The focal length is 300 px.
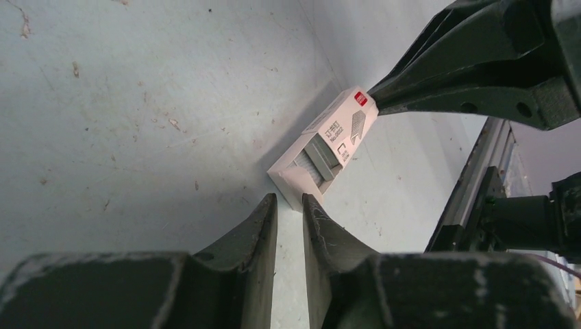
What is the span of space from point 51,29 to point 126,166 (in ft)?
0.180

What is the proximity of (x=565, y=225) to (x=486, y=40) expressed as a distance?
290 millimetres

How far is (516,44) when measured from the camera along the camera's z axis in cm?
10.8

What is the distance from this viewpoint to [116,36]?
120 mm

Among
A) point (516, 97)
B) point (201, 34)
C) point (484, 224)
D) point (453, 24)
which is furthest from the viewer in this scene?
point (484, 224)

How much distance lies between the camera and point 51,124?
0.330 feet

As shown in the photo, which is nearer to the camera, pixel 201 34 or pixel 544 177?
pixel 201 34

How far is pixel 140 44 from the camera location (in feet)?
0.412

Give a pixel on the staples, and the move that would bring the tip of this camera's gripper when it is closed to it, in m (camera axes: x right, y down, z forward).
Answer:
[318, 161], offset (0.016, -0.020, 0.016)

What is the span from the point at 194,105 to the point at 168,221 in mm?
54

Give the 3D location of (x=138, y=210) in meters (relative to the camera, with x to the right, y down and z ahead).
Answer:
(-0.060, 0.017, 0.115)

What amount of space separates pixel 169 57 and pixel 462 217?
34.3 centimetres

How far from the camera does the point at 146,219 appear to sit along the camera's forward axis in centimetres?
11.6

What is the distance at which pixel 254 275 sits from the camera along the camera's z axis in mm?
65

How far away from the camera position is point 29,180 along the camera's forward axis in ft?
0.310

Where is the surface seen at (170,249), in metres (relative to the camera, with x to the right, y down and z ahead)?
(-0.050, 0.034, 0.120)

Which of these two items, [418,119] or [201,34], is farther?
[418,119]

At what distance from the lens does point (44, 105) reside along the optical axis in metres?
0.100
